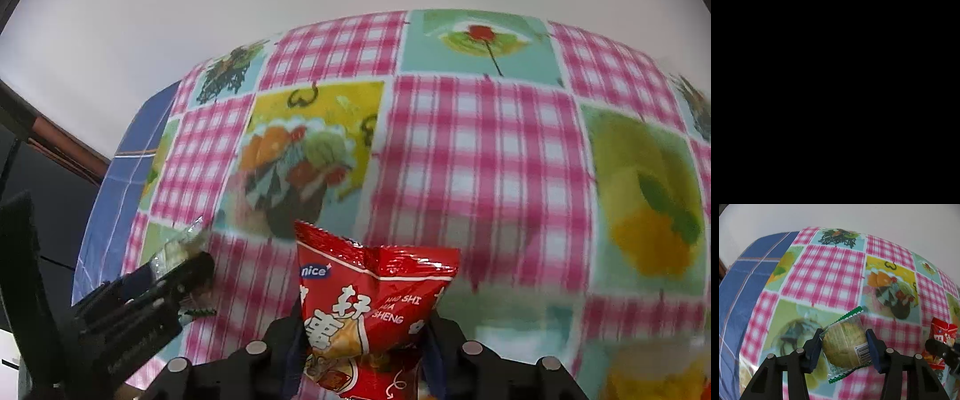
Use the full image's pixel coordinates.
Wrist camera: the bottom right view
What's the as-the-crow-flies distance from the round pale pastry at (844, 345) to the patterned tablecloth at (828, 274)? Round it. Say it as you would aloud.

Five inches

Estimate the true distance between the spot at pixel (860, 278) and the spot at pixel (802, 272). Round it. Say it as you would aloud.

Four inches

Estimate how far from the lens the patterned tablecloth at (828, 274) is. Round it. Say it as you would aloud.

Six inches

How far would I have to move to get from the spot at pixel (814, 348) to the spot at pixel (781, 302) in a straight line? Round it. Say it as you would aloud.

Four inches

Tell me which of the spot at pixel (802, 272) and the round pale pastry at (844, 345) sits nearer to the lens.

The round pale pastry at (844, 345)

What's the range from the camera to the spot at pixel (781, 302)? Round it. Say it as you would aloud.

Six inches

Camera-to-spot at pixel (860, 278) range? Round it. Say it as you would aloud.

Six inches

From the camera, how far is the spot at pixel (885, 266)? Round it. Say it as you would aloud.

Seven inches

